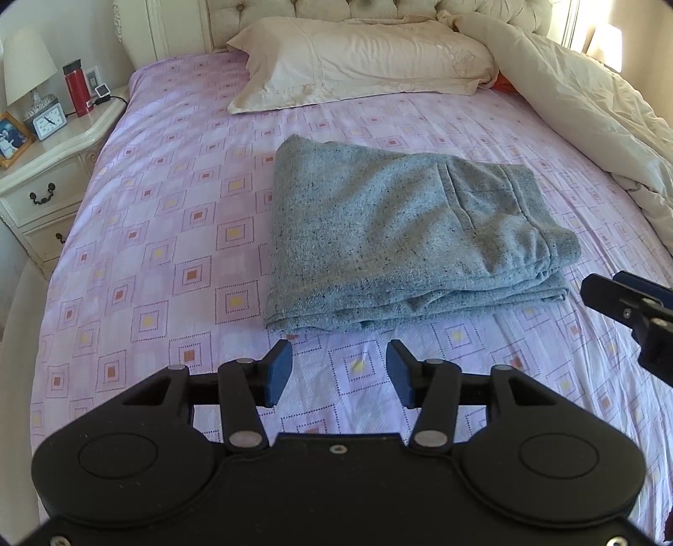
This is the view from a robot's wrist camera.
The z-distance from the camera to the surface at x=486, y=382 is 8.7 cm.
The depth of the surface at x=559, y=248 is 21.8 cm.
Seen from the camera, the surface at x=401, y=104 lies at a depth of 49.6 cm.
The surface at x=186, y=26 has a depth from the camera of 62.3 cm.
